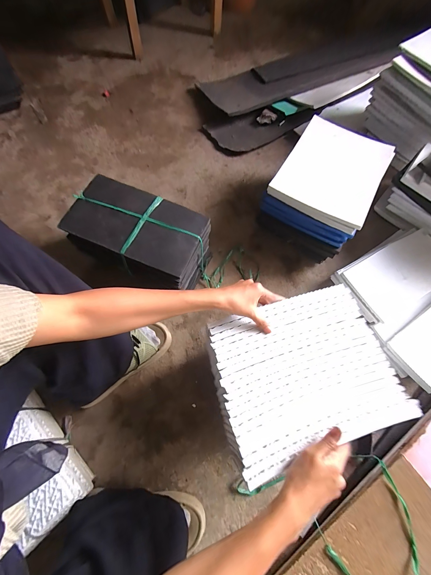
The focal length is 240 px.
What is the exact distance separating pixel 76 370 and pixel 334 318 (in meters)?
0.48

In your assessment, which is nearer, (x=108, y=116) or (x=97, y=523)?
(x=97, y=523)

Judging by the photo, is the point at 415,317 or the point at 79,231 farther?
the point at 415,317

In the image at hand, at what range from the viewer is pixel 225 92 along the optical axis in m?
0.91

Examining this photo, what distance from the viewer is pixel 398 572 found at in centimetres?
41.7

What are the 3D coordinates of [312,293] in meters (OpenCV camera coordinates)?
(0.190, 0.012, 0.473)

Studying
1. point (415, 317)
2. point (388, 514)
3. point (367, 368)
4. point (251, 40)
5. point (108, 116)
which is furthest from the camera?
point (251, 40)

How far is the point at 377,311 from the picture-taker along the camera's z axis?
0.61 meters

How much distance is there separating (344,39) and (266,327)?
4.338ft

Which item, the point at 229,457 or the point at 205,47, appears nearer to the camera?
the point at 229,457

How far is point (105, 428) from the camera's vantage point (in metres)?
0.54

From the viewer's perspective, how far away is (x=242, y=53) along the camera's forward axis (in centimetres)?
108.7

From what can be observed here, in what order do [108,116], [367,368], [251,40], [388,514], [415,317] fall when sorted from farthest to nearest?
[251,40]
[108,116]
[415,317]
[388,514]
[367,368]

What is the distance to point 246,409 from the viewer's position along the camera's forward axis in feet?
1.22

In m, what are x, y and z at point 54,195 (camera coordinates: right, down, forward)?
(-0.502, -0.286, 0.750)

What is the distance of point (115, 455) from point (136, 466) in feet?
0.17

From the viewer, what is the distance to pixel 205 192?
79.0 cm

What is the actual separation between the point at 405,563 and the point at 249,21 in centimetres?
183.7

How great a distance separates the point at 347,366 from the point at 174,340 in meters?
0.39

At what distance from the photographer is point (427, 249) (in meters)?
0.67

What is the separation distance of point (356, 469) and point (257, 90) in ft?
3.93

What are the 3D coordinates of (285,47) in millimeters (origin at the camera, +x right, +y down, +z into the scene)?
(321, -1094, 1097)

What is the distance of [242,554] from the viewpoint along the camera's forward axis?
0.26 metres
